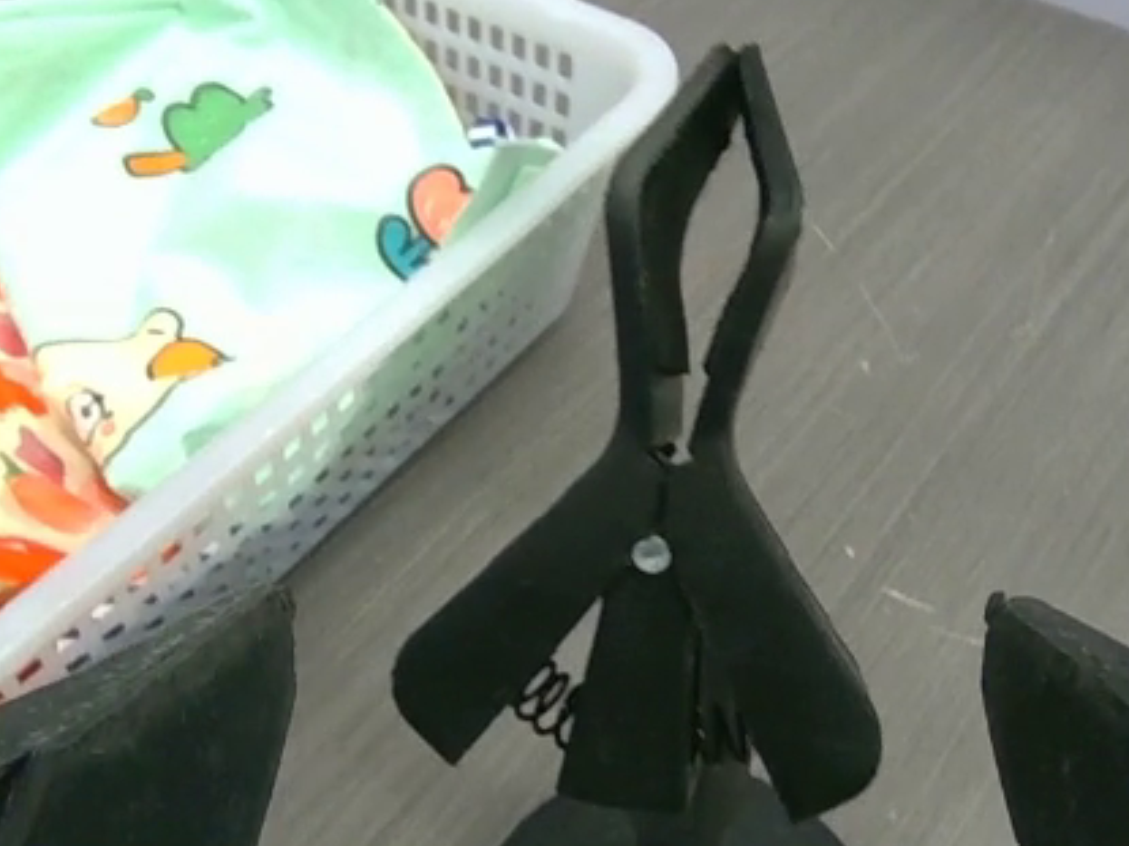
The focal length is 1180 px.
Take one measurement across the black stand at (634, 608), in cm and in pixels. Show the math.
Real size ≈ 4.2 cm
Edge pixels: (405, 642), (801, 584)
Apparent size = √((801 - 405)² + (642 - 584)²) = 400 px
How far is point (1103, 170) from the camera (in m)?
0.521
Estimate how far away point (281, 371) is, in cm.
34.5
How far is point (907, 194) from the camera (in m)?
0.508
